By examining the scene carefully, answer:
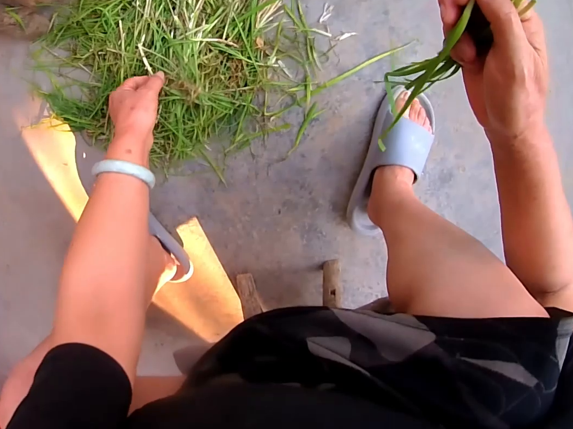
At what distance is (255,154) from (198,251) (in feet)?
0.791

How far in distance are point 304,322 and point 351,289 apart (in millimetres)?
440

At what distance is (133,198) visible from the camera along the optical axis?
318 mm

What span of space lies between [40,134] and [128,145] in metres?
0.354

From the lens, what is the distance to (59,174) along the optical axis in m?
0.565

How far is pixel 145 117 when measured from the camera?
0.366 meters

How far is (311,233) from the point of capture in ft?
2.157

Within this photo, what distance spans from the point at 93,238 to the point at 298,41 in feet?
1.320

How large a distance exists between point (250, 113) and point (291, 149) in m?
0.094

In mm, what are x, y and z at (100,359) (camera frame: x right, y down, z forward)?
(-139, 124, 223)

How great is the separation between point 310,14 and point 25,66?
53.0 cm

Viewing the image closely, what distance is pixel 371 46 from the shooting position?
0.470 metres

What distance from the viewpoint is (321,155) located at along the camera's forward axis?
0.577 meters

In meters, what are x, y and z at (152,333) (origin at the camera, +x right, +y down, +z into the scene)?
(-0.340, 0.335, 0.822)

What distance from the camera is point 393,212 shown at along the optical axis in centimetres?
44.8

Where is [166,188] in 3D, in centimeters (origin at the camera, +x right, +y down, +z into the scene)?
(-22.0, -4.6, 59.1)

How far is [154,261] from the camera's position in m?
0.562

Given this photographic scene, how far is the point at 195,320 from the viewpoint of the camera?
757 millimetres
